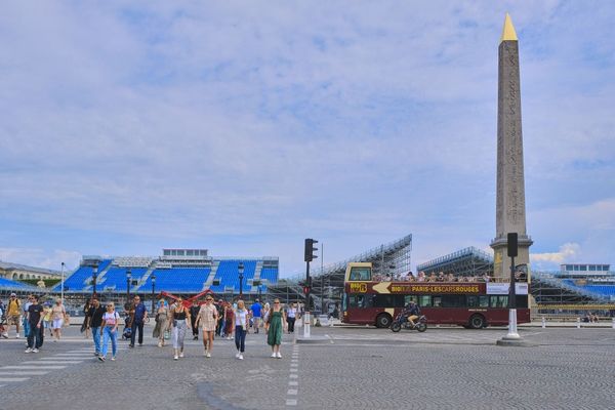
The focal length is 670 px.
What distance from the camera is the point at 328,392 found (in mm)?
11852

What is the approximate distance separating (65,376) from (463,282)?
3250 centimetres

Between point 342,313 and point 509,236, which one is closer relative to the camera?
point 509,236

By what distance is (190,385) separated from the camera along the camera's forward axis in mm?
12484

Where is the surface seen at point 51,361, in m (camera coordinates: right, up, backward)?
(-6.65, -4.06, -17.47)

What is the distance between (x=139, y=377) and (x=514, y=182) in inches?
1475

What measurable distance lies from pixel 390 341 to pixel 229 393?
56.0 feet

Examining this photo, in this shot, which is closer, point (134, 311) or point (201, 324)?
point (201, 324)

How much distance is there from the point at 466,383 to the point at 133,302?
45.9ft

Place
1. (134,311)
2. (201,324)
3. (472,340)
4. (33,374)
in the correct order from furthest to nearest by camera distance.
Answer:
(472,340) > (134,311) > (201,324) > (33,374)

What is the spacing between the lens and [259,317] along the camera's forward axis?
36.1 metres

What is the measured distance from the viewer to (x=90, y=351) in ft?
69.6

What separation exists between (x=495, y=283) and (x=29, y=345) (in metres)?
30.1

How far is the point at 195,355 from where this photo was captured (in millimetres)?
19734

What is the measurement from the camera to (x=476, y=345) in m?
25.7

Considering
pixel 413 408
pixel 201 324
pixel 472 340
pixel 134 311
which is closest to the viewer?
pixel 413 408

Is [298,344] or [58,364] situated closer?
[58,364]

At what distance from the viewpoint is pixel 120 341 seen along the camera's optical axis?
86.5 feet

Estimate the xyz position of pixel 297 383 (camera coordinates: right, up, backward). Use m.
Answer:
(-0.19, -3.46, -13.00)

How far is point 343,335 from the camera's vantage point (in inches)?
1298

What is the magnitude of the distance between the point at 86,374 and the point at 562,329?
131 feet

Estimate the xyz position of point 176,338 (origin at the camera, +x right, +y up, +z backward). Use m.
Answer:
(-3.57, -3.66, -18.38)

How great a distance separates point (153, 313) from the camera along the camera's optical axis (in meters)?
65.1
